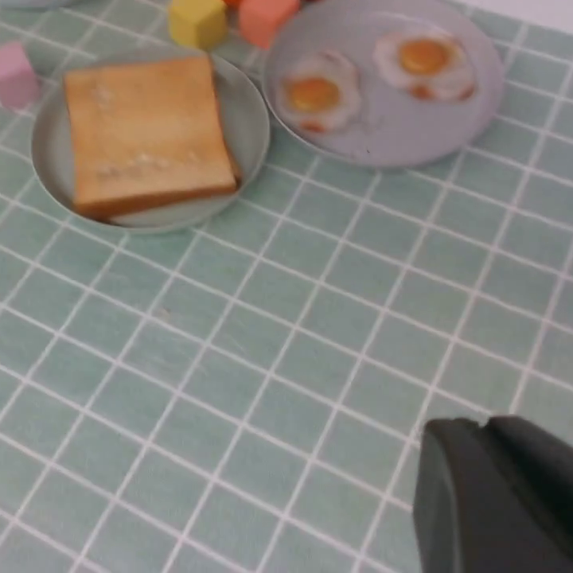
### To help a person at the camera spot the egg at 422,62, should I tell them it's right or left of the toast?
right

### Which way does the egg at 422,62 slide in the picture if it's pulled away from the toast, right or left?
right

